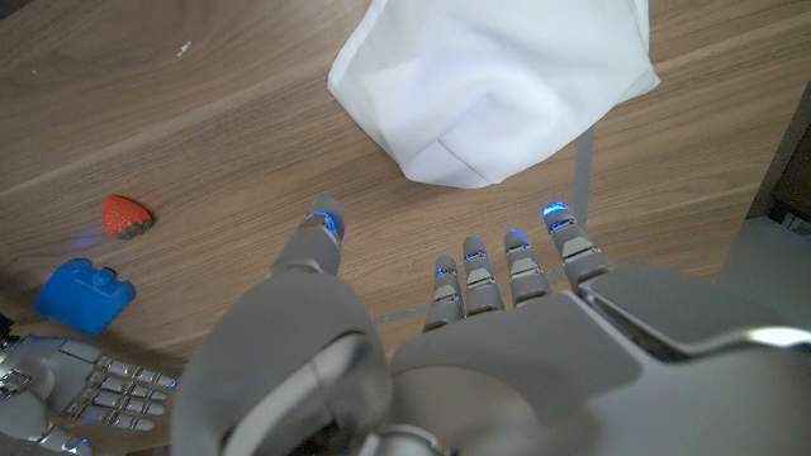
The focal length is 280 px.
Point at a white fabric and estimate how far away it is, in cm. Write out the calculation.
Location: (474, 81)
Edges: (333, 93), (640, 93)
Size in pixels = 640 - 333 = 307 px
Actual size ≈ 28.6 cm
Distance from the camera = focal length · actual size / size in pixels = 280 · 28.6 / 307 = 26.1 cm
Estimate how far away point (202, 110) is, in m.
0.29
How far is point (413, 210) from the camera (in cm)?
36.4
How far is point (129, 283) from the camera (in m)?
0.42
